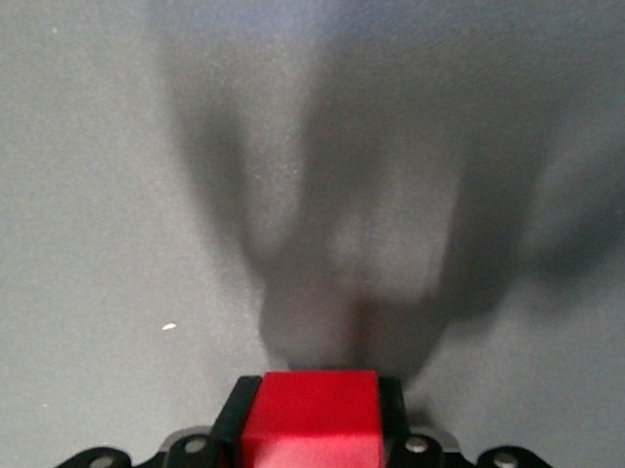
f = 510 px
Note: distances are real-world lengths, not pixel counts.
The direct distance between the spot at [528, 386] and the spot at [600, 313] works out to 3.4 centimeters.
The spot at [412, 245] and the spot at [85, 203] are 9.0 centimeters apart.
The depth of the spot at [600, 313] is 13.7 centimeters.
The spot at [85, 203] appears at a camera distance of 14.3 centimeters.
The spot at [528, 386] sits 15.5 centimeters from the camera.
